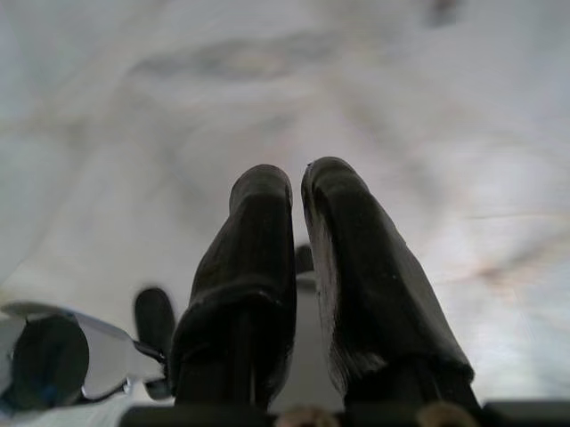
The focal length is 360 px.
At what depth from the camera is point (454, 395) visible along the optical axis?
0.232 ft

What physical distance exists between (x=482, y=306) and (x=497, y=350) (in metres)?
0.07

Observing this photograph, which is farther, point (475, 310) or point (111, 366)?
point (475, 310)

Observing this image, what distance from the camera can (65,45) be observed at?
744mm

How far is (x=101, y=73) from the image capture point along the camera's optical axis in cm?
73.2

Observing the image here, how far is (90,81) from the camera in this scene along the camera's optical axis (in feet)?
2.41

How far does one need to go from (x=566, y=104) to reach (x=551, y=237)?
283 mm

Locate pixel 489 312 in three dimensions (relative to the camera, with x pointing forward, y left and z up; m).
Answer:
(0.564, -0.323, -0.161)

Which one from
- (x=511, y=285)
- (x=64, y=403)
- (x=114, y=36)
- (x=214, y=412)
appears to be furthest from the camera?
(x=114, y=36)

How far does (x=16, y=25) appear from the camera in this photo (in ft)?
2.48

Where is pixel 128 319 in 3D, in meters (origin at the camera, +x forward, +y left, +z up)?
(0.663, 0.287, -0.202)

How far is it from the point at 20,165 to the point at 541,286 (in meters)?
0.97

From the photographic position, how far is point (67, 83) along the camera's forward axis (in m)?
0.74

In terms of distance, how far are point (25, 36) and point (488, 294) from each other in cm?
101.6

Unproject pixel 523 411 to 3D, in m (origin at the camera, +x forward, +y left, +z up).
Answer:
(0.060, -0.040, -0.033)

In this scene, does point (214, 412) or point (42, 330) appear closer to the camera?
point (214, 412)

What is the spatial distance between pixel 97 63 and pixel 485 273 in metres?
0.83

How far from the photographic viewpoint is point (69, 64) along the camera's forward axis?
2.432ft

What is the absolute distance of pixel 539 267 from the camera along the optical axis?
556 millimetres

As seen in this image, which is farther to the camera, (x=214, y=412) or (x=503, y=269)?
(x=503, y=269)

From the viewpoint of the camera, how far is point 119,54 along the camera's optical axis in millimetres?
731

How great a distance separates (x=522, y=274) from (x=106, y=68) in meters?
0.85

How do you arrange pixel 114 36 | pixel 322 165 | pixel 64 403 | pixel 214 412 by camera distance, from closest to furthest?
pixel 214 412 < pixel 322 165 < pixel 64 403 < pixel 114 36
